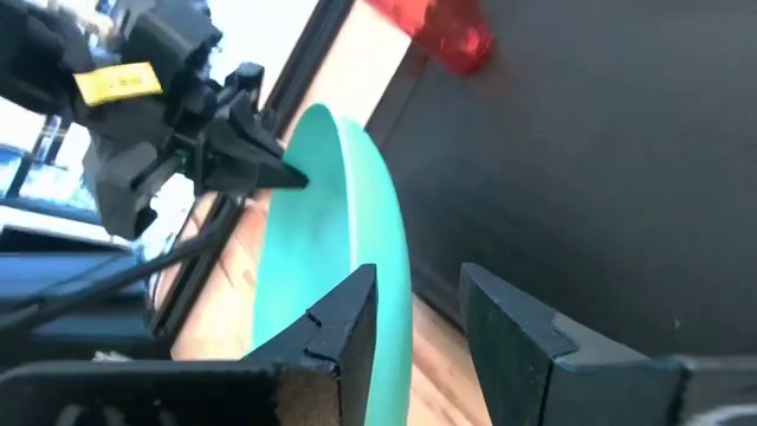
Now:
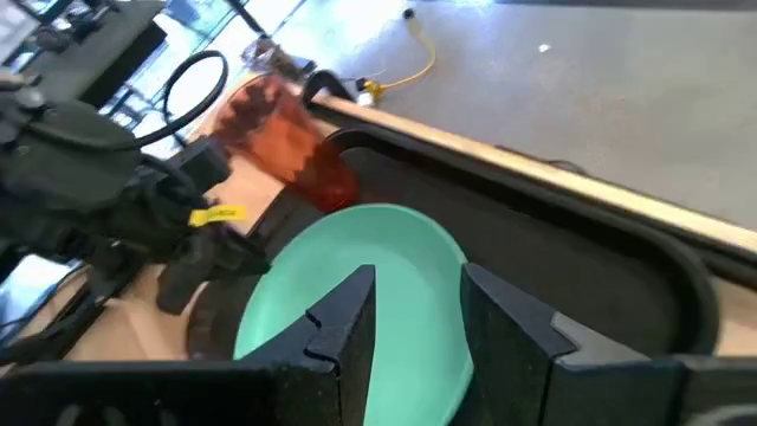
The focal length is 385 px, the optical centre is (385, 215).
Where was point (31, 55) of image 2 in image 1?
out of view
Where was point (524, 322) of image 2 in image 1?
on the gripper
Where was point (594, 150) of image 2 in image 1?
out of view
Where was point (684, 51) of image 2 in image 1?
out of view
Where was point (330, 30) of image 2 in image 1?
out of view
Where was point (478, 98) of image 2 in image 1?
out of view
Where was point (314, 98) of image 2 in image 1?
out of view
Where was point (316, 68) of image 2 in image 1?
out of view
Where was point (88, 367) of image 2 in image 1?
on the gripper
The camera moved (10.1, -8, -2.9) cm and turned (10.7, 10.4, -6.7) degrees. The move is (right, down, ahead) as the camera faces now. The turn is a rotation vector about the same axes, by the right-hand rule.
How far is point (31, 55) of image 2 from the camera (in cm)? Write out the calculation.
Match in image 1: out of view, so can't triangulate
Depth by eye ≈ 112.7 cm
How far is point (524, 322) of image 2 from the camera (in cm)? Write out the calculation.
Match in image 1: it moves with the camera, so can't triangulate
Depth by eye ≈ 7.1 cm
